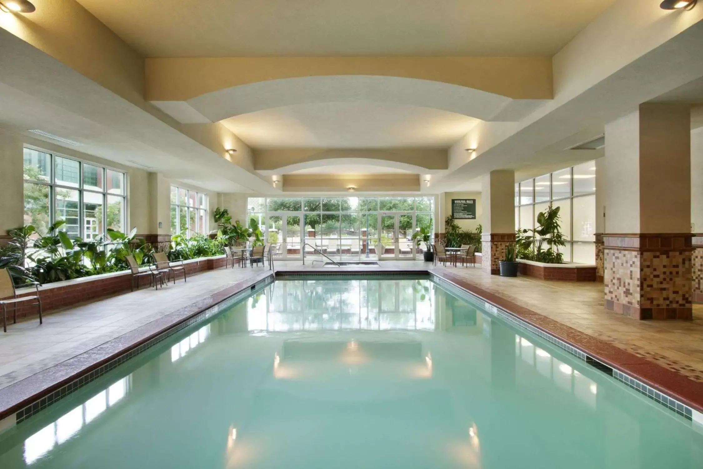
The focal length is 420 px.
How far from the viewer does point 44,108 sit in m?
5.74

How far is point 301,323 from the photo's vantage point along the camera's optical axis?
5.91 metres

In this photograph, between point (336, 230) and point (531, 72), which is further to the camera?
point (336, 230)

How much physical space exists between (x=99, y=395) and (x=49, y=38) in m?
2.92

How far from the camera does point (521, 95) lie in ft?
16.0

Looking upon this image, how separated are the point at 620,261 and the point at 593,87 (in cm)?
251

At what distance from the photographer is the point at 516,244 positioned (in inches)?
439

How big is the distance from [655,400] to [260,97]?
5.01 meters

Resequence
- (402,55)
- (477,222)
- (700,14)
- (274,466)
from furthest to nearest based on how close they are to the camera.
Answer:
(477,222), (402,55), (700,14), (274,466)

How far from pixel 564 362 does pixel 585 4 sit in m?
3.35

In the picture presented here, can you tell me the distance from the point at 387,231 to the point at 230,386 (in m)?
13.2

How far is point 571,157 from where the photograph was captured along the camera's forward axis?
905cm

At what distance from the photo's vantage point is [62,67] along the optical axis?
3.62 meters

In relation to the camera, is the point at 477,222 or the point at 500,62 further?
the point at 477,222

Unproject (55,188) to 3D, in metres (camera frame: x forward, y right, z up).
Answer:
(8.37, -5.96, 0.93)

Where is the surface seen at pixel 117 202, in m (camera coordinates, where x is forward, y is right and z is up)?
(10.55, -5.95, 0.81)

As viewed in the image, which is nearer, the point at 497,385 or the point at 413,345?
the point at 497,385

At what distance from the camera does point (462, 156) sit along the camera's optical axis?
359 inches

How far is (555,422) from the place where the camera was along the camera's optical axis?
2875 millimetres

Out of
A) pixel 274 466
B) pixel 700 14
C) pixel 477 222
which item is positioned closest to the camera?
pixel 274 466

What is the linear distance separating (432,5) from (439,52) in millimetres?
982

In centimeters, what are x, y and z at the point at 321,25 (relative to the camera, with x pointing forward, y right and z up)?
(406, -30, 204)

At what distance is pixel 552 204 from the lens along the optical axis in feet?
39.3
